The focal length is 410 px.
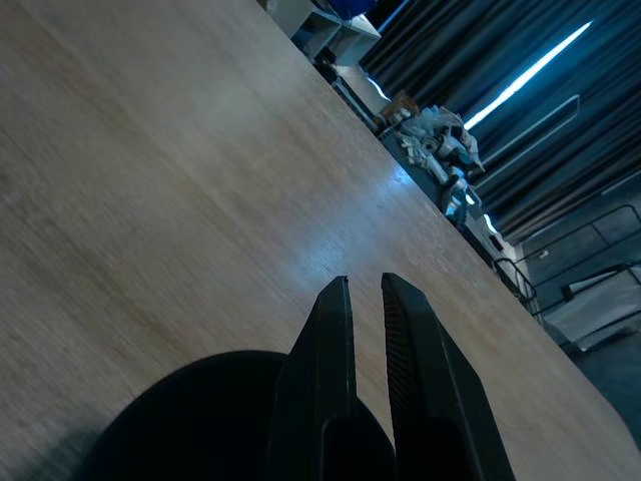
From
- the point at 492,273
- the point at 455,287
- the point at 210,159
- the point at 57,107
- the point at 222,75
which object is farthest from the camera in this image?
the point at 492,273

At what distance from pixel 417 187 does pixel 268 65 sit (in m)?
0.268

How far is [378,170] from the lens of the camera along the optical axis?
1.620 feet

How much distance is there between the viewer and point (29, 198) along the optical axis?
0.159 metres

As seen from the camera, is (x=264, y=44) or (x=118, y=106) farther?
(x=264, y=44)

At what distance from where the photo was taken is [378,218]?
1.310 ft

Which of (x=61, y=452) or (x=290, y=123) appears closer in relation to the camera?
(x=61, y=452)

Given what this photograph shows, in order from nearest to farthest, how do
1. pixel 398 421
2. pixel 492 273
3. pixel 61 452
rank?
pixel 398 421 → pixel 61 452 → pixel 492 273

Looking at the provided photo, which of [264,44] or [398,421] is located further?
[264,44]

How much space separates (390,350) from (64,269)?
0.415 ft

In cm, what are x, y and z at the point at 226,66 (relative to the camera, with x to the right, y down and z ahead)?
(-8.2, -14.9, 35.8)

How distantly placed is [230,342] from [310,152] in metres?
0.232

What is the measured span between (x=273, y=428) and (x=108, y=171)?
17.1 cm

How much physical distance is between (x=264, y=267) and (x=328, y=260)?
6.6cm

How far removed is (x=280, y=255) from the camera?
252 millimetres

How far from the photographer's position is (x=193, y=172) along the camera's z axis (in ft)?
0.783

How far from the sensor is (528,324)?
1.915 feet

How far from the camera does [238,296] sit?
0.678 feet

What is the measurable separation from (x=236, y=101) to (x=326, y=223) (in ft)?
0.409

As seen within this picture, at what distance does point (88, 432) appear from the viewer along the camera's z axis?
0.128 m

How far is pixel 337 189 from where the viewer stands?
0.371 metres

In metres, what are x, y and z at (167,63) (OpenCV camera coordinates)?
(-0.108, -0.123, 0.290)

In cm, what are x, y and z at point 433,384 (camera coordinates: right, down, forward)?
(2.0, 2.6, 7.1)
